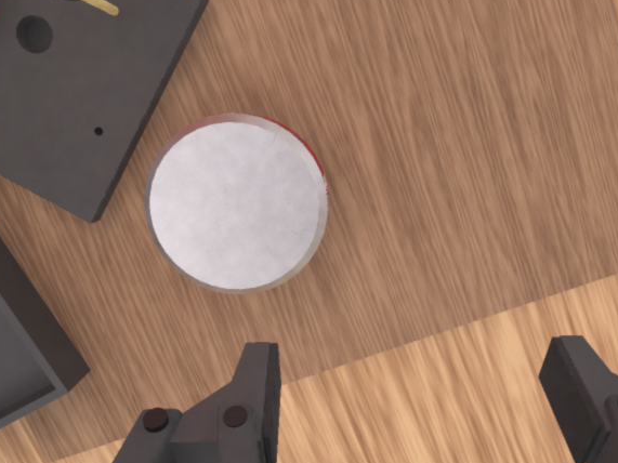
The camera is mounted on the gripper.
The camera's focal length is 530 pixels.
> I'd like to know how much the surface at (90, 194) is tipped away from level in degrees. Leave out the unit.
0
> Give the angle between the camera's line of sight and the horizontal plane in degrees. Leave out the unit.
78
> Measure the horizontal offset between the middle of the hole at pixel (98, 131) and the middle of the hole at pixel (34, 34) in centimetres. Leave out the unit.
5
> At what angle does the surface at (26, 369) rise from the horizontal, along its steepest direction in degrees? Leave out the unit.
0
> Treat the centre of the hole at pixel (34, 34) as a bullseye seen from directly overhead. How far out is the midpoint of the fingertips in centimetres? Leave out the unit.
19
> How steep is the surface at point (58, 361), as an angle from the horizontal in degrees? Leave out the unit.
90
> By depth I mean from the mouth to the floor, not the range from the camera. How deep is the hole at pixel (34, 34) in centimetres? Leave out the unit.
1
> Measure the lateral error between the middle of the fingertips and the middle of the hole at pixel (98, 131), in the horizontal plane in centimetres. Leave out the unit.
14
